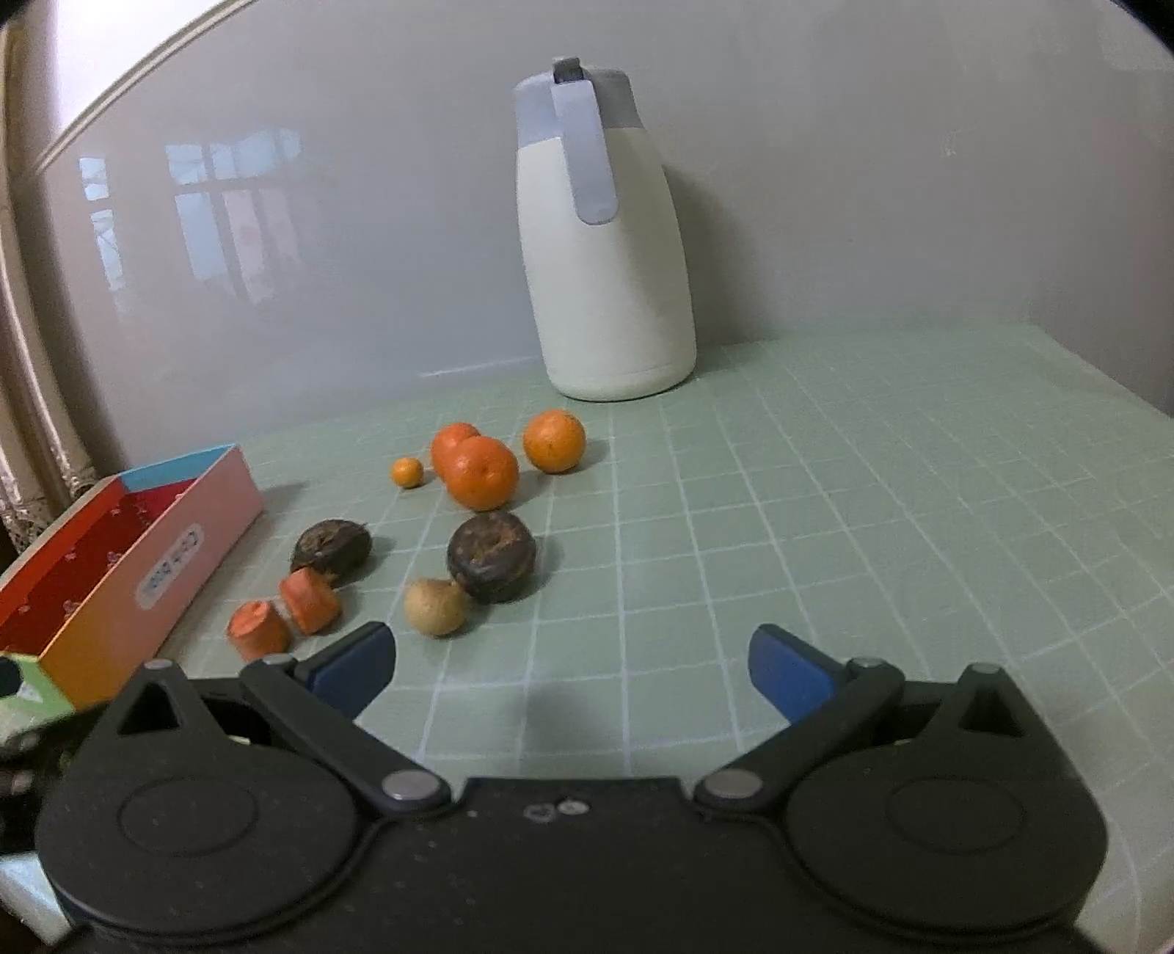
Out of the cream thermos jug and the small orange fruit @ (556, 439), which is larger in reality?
cream thermos jug
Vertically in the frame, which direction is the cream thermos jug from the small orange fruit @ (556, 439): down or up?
up
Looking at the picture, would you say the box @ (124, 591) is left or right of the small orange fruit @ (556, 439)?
left
